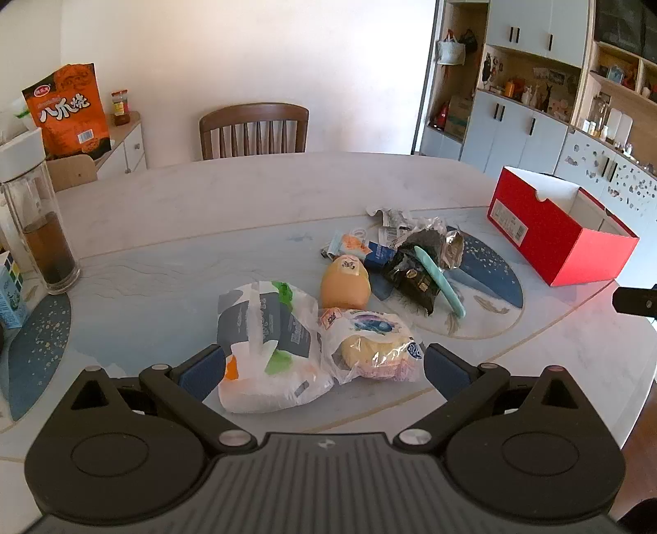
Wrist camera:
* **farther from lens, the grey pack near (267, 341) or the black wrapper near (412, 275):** The black wrapper
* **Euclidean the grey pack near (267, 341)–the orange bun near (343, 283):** 3.7 inches
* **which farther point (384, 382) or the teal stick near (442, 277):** The teal stick near (442, 277)
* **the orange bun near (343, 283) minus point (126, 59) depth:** -18.9 inches
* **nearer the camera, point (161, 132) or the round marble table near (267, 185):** The round marble table near (267, 185)
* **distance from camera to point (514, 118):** 74.1 inches
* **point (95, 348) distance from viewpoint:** 9.4 inches
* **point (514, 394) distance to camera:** 3.0 inches
